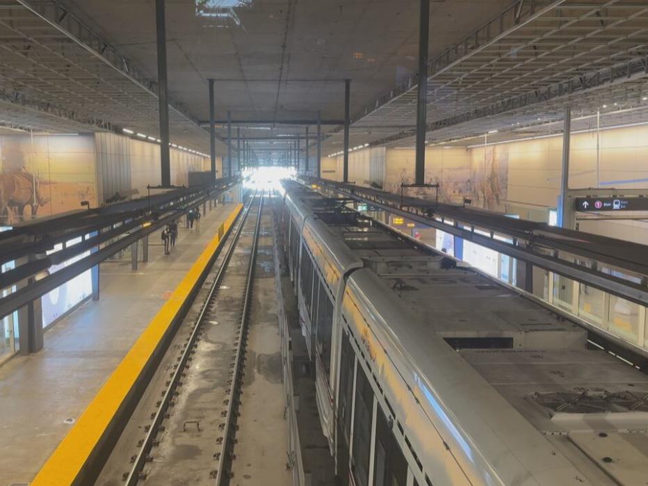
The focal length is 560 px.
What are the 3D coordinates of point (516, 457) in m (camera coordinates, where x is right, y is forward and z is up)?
(0.62, 1.88, -0.70)

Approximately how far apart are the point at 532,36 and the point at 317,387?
677 centimetres

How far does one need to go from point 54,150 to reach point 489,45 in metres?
20.8

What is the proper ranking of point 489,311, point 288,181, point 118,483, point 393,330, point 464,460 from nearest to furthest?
point 464,460, point 393,330, point 489,311, point 118,483, point 288,181

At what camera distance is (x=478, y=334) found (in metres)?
3.73

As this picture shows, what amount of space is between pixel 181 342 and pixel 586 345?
1023 cm

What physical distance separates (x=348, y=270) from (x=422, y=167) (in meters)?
6.57

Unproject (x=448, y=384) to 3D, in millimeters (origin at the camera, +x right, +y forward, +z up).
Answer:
(524, 2436, -602)

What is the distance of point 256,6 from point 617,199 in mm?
8615

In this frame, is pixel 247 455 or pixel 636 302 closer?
pixel 636 302

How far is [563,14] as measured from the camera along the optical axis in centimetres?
854

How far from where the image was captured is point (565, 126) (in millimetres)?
15544

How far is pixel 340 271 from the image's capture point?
17.0 ft

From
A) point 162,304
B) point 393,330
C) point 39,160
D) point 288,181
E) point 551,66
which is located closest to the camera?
point 393,330

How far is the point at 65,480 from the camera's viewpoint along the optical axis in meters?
6.47

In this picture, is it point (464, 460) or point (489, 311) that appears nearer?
point (464, 460)

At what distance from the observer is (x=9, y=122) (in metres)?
19.9

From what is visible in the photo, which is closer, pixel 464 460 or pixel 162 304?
pixel 464 460

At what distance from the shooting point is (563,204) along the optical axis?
12.8 m

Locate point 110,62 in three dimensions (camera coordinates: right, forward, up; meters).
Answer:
(-4.16, 10.73, 3.51)

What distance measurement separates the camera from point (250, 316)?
14.9m

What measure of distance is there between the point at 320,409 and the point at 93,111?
17210 mm

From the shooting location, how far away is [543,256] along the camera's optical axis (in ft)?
14.8
